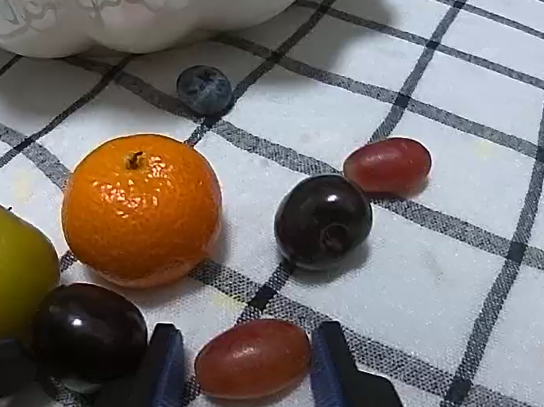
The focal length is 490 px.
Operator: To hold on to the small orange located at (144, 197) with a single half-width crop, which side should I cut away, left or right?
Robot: Right.
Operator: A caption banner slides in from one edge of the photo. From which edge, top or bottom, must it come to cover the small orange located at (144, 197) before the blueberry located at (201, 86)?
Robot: Bottom.
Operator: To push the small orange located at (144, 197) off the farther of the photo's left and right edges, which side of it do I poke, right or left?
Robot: Left.
